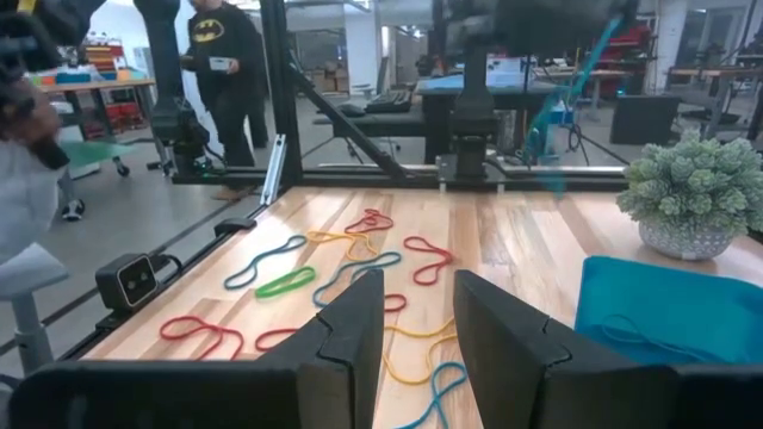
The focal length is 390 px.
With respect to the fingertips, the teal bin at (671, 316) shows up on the right side of the frame.
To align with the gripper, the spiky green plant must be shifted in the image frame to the left.
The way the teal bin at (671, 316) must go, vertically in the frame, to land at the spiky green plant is up.
